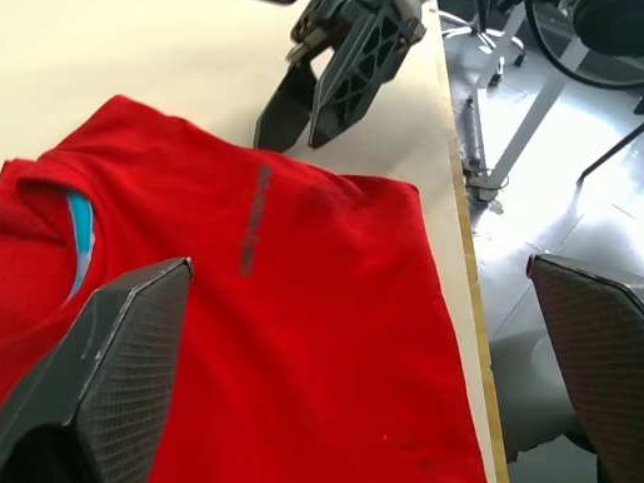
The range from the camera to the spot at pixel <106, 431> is 6.0 centimeters.
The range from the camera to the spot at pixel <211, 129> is 31.4 centimeters.
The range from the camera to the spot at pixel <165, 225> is 23.3 centimeters.
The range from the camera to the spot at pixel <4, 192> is 22.6 centimeters.
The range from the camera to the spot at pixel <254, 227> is 24.9 centimeters.
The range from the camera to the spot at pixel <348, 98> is 25.6 centimeters.
